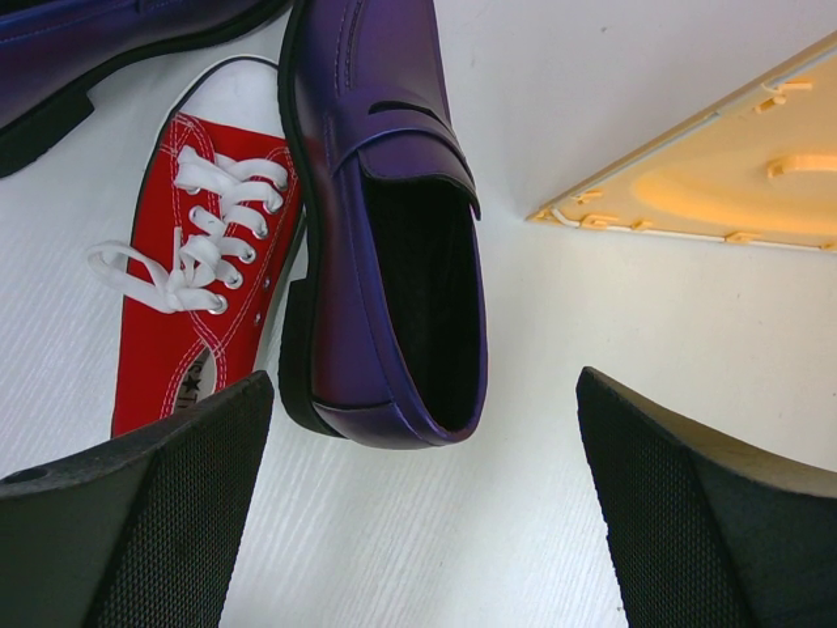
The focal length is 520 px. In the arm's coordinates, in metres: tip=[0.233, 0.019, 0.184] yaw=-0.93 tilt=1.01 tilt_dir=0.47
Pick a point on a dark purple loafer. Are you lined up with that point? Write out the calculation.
Dark purple loafer: pixel (385, 359)
Where the gripper would land if it went straight down: (379, 378)
Error right in the picture ≈ 0.002 m
Error up in the picture ≈ 0.008 m
Picture right, in the arm's axes = (cos(yaw), sin(yaw)) = (cos(-0.93), sin(-0.93)) = (0.598, -0.802)
Picture up, in the arm's axes = (-sin(yaw), cos(yaw)) = (0.802, 0.598)
Move = error right × picture right + error up × picture up = 0.002 × (0.598, -0.802) + 0.008 × (0.802, 0.598) = (0.008, 0.003) m
Target = tip + move = (0.233, 0.019) + (0.008, 0.003) = (0.241, 0.022) m
Length of the move = √(0.008² + 0.003²) = 0.009 m
Lined up (within 0.02 m)? 0.009 < 0.02, so yes
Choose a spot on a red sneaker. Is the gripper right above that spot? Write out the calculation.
Red sneaker: pixel (216, 221)
Where the gripper would land if it went straight down: (379, 378)
Error right in the picture ≈ -0.076 m
Error up in the picture ≈ 0.079 m
Picture right, in the arm's axes = (cos(yaw), sin(yaw)) = (cos(-0.93), sin(-0.93)) = (0.598, -0.802)
Picture up, in the arm's axes = (-sin(yaw), cos(yaw)) = (0.802, 0.598)
Move = error right × picture right + error up × picture up = -0.076 × (0.598, -0.802) + 0.079 × (0.802, 0.598) = (0.018, 0.108) m
Target = tip + move = (0.233, 0.019) + (0.018, 0.108) = (0.251, 0.127) m
Length of the move = √(0.018² + 0.108²) = 0.109 m
Lined up (within 0.02 m)? 0.109 ≥ 0.02, so no
